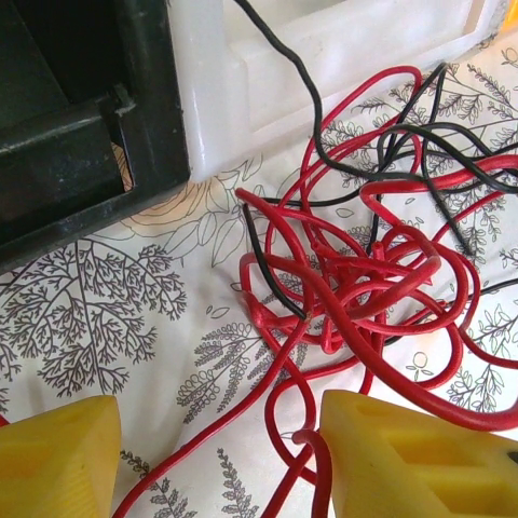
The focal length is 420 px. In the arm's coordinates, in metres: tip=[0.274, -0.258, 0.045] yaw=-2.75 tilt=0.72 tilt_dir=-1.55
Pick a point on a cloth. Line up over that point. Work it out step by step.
Cloth: at (218, 464)
Where the gripper would land: (188, 399)
Gap right in the image ≈ 0.009 m
Gap up in the image ≈ -0.019 m
Image right, in the arm's axes = (cos(yaw), sin(yaw)) = (cos(-2.75), sin(-2.75)) = (-0.924, -0.382)
Image up, in the arm's axes = (-sin(yaw), cos(yaw)) = (0.382, -0.924)
Move = gap right × image right + gap up × image up = 0.009 × (-0.924, -0.382) + (-0.019) × (0.382, -0.924) = (-0.016, 0.014) m
New position = tip + move = (0.274, -0.258) + (-0.016, 0.014) = (0.258, -0.244) m
Length of the move = √((-0.016)² + 0.014²) = 0.021 m
Lined up already (within 0.02 m)? 0.021 ≥ 0.02, so no
